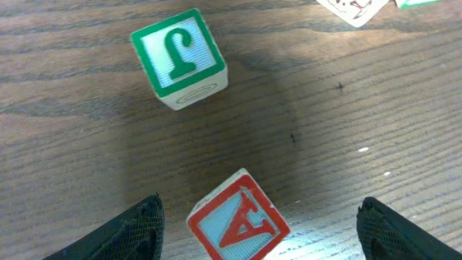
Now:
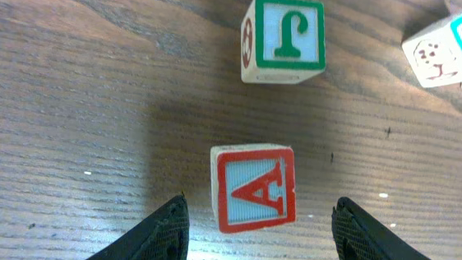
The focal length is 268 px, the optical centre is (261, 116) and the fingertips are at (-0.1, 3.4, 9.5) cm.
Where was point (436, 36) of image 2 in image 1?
out of view
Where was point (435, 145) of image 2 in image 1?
[396, 76]
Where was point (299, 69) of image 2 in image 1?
[201, 79]
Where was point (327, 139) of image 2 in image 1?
[281, 123]
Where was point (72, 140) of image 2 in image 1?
[51, 232]
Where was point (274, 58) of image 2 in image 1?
[172, 81]
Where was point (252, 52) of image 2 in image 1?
[152, 85]
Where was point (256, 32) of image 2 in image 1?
[145, 67]
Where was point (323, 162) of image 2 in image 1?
[286, 146]
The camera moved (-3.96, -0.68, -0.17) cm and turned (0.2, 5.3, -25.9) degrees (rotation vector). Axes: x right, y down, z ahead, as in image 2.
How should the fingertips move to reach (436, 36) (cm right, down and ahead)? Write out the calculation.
Same point in image 1: out of view, so can't triangulate
Depth by eye: about 13.4 cm
Right of the camera: about 8.9 cm
Down from the camera: about -4.1 cm
Offset = (right, down, depth) - fingertips = (8.9, -4.1, 13.4) - (-0.1, 3.4, 9.5) = (9.0, -7.5, 3.9) cm
Between the fingers? no
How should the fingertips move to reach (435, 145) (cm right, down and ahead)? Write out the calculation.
Same point in image 1: (396, 76)
Lens distortion: small
Corrected for the turn = (396, 76) rotated by (-0.2, -5.3, 25.9) degrees = (370, 134)
Disparity in x = 370 - 435 = -65 px
Pixels from centre = 370 - 261 = 109 px
Depth = (focal length * move right - pixels from centre * move ahead) / disparity = (268 * (-3.96) - 109 * (-0.17)) / (-65) = (-1061.28 - (-18.53)) / (-65) = -1042.75 / (-65) = 16.0 cm
Right of the camera = (x - centre x) * depth / focal length = (435 - 261) * 16.0 / 268 = 10.4 cm
Down from the camera = (y - centre y) * depth / focal length = (145 - 116) * 16.0 / 268 = 1.7 cm
Offset = (right, down, depth) - fingertips = (10.4, 1.7, 16.0) - (-0.1, 3.4, 9.5) = (10.5, -1.7, 6.5) cm
Between the fingers? no
